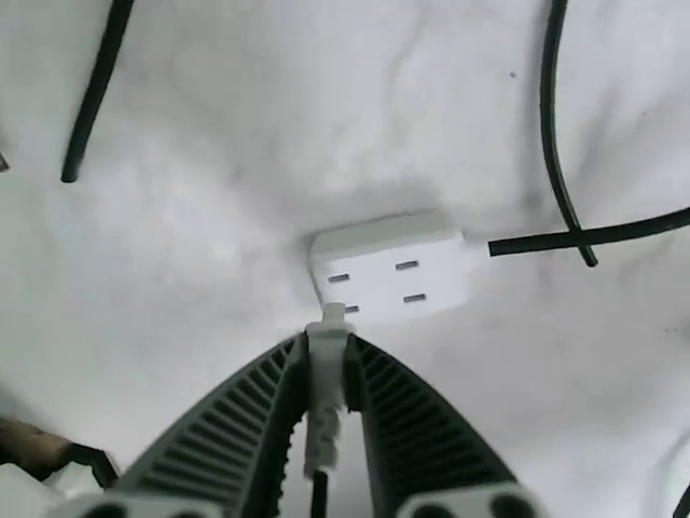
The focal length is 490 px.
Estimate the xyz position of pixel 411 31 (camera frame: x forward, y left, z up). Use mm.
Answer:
(139, -22, 63)

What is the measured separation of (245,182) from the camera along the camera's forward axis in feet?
0.53

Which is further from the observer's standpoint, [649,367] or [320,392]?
[649,367]

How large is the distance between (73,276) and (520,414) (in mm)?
186

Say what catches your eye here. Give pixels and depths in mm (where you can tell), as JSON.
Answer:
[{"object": "white plug", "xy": [330, 322]}, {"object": "four-slot socket", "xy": [394, 275], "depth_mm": 171}, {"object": "white table", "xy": [194, 248], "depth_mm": 175}, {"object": "black cable", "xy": [604, 232]}]

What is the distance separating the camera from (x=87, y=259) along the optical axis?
183 mm

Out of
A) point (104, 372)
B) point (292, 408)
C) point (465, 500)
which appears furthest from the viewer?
point (104, 372)

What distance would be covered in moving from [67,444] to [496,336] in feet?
0.67

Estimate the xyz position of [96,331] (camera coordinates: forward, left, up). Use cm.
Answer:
(19.9, 9.7, -3.1)

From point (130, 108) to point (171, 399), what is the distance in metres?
0.12

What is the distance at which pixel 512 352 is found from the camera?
18.5cm

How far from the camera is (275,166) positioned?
0.16m

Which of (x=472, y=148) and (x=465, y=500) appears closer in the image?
(x=465, y=500)

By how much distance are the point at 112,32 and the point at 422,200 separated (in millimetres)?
105

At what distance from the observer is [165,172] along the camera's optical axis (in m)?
0.16

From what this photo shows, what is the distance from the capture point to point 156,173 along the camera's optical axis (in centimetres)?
16.3

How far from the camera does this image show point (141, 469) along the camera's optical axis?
0.08 metres

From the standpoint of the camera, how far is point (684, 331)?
18.1 centimetres
